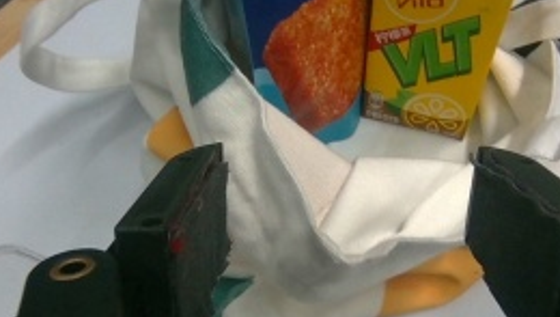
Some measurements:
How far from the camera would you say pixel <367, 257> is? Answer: 138 mm.
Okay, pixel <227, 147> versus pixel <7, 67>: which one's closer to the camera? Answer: Pixel <227, 147>.
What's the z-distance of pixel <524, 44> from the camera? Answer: 266 mm.
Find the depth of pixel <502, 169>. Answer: 90 mm.
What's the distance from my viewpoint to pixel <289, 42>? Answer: 201 mm.
